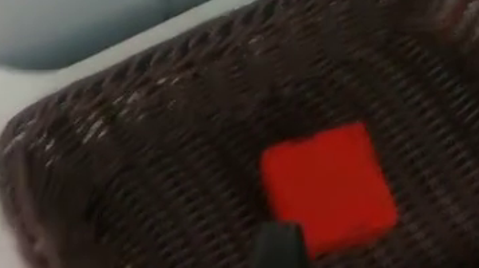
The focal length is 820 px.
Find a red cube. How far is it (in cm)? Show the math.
Pixel: (324, 178)
Endpoints: (272, 210), (383, 173)
Span in pixels = √((383 − 272)² + (210 − 173)²) = 117 px
Physical span ≈ 5.4 cm
Depth = focal length × physical span ÷ span in pixels = 820 × 5.4 ÷ 117 = 37.8 cm
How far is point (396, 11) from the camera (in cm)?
46.2
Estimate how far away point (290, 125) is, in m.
0.450
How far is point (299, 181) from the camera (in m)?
0.380
